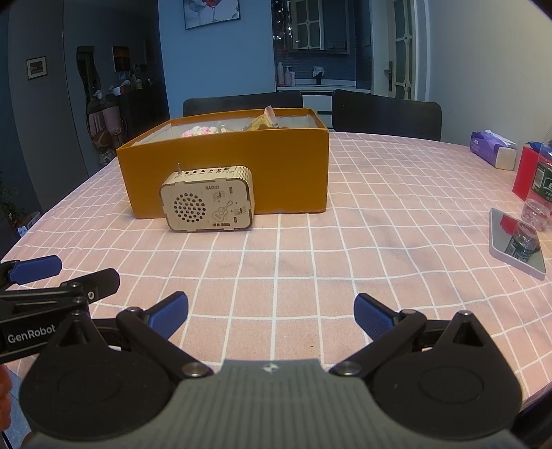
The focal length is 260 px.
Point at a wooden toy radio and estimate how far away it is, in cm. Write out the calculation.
Pixel: (209, 204)
Endpoints: (207, 168), (207, 230)
Apparent size = 230 - 168 = 62 px
Physical size: about 7.8 cm
Distance from the camera = focal length * physical size / apparent size = 260 * 7.8 / 62 = 32.7 cm
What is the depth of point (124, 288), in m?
0.25
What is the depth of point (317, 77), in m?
2.12
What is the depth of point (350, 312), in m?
0.21
